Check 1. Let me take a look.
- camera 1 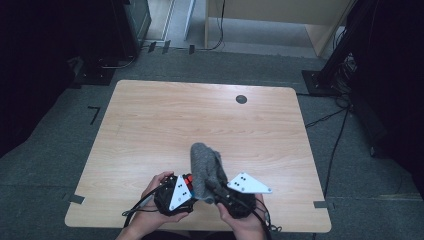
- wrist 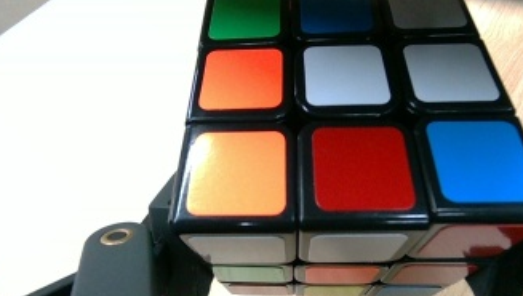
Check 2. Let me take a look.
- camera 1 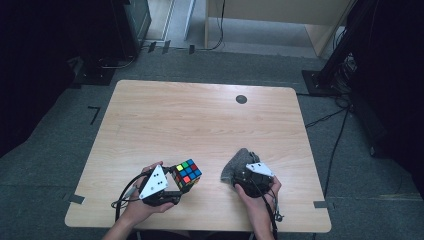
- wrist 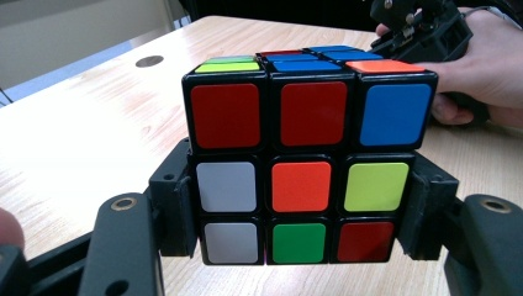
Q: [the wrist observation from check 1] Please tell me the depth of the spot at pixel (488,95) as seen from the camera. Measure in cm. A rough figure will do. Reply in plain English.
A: Estimated at 7 cm.
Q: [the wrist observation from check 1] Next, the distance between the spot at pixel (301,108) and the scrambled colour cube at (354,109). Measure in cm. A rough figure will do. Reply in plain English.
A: About 1 cm.
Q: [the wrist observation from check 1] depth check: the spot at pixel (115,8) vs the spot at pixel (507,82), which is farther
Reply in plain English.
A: It's the spot at pixel (115,8).
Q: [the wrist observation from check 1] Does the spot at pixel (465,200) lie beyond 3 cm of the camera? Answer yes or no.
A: Yes
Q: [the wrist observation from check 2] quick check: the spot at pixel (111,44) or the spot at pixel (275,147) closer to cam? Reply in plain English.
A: The spot at pixel (275,147), it seems.
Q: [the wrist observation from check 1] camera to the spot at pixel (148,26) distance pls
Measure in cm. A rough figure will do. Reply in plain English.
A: Depth: 35 cm.
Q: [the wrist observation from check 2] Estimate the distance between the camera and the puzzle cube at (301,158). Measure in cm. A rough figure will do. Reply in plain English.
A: The depth is 7 cm.
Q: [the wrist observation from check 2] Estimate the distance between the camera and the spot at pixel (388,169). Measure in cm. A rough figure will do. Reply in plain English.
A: That's 8 cm.
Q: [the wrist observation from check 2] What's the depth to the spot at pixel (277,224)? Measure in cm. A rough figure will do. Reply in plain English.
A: Estimated at 8 cm.
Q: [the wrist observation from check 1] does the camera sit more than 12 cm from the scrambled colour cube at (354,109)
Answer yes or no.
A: No
